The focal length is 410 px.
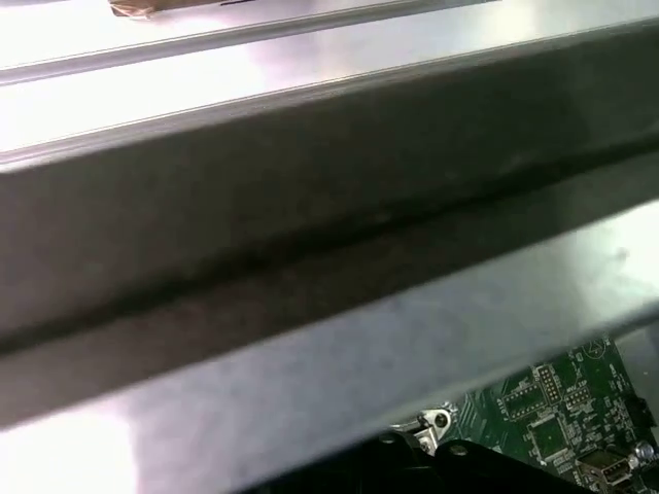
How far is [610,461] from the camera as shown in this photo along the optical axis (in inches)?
6.75

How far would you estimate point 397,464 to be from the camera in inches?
3.75

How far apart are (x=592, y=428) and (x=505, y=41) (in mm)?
210

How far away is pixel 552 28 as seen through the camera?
24.3cm

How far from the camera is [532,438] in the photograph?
177 mm

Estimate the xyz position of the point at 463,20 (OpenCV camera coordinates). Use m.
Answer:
(0.079, -0.134, 0.234)

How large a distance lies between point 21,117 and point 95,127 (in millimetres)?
31

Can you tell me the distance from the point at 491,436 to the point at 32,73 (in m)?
0.263

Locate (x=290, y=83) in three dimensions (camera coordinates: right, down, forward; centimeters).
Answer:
(-1.9, -8.6, 20.9)

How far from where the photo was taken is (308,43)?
0.215 metres

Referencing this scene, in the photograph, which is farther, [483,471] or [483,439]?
[483,439]

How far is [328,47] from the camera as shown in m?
0.217

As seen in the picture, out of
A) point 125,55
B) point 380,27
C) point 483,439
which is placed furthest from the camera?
point 380,27

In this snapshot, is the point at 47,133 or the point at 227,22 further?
the point at 227,22

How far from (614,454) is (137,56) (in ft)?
0.934

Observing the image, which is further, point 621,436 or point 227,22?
point 227,22

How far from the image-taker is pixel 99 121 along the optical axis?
18.8 cm

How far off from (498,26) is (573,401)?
0.681ft

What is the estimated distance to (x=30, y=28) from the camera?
0.190 metres

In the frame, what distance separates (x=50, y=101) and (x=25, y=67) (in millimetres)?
20

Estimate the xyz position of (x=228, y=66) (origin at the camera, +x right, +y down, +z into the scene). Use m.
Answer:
(-0.050, -0.093, 0.205)

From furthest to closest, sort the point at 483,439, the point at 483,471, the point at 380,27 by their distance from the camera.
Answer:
the point at 380,27
the point at 483,439
the point at 483,471

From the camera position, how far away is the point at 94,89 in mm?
191
